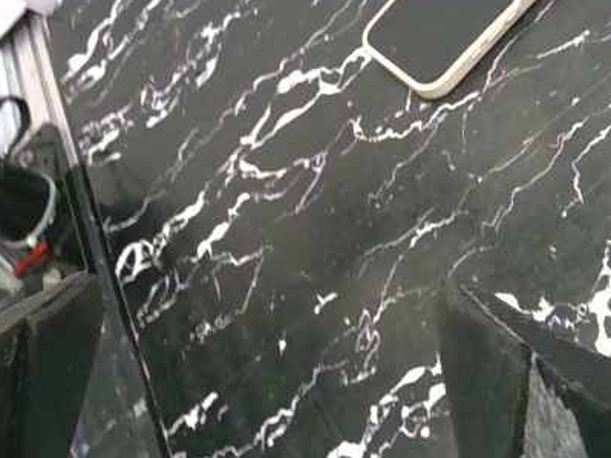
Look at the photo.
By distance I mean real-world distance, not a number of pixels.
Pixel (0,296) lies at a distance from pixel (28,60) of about 27.0 centimetres.
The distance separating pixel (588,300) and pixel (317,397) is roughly 14.4 centimetres.
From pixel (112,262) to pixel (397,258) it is 23.6 centimetres.
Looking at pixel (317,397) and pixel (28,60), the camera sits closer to pixel (317,397).
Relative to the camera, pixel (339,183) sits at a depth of 39.2 centimetres.
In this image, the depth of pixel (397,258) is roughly 35.2 centimetres.
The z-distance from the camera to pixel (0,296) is 56.2 centimetres.
